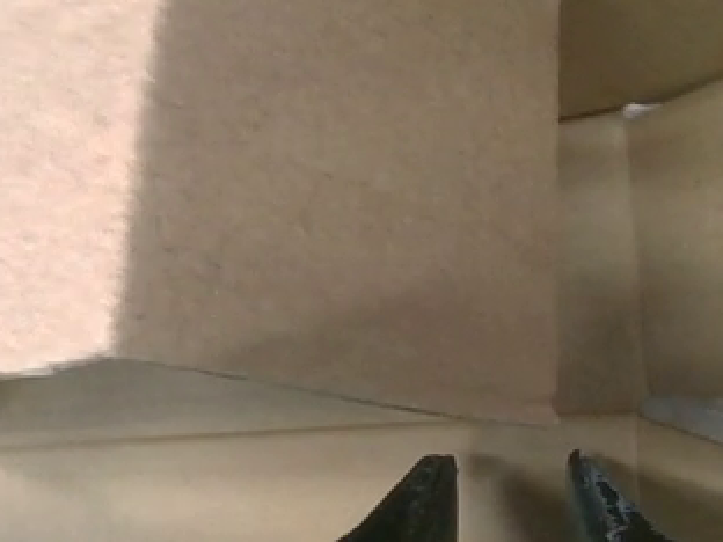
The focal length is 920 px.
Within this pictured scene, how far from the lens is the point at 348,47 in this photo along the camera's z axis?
91 millimetres

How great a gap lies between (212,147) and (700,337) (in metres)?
0.09

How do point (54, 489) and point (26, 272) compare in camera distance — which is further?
point (54, 489)

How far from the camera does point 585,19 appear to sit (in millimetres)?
121

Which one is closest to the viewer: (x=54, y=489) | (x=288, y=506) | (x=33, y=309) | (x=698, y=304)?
(x=33, y=309)

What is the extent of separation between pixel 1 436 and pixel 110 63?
0.18 m

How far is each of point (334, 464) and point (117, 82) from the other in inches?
4.55

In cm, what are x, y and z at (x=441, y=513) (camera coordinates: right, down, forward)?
(1.1, 3.3, 12.1)

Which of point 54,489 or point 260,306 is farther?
point 54,489

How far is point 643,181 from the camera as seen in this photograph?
14.6 cm

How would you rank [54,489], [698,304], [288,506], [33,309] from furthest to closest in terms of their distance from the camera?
[54,489]
[288,506]
[698,304]
[33,309]

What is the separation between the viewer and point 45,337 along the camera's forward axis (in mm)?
76

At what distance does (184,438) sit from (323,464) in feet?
0.12

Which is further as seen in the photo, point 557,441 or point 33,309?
point 557,441

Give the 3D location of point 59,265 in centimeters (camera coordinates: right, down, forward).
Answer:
(-2.3, 0.0, 7.7)

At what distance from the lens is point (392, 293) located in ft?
0.29

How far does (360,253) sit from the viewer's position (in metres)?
0.09

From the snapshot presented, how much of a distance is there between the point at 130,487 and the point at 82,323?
149 millimetres

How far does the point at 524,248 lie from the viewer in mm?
103

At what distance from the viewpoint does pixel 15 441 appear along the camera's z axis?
234 millimetres

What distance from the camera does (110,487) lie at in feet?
0.71

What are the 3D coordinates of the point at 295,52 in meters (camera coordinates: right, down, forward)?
(-0.006, -0.020, 0.087)

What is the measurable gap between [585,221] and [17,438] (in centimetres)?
15.3
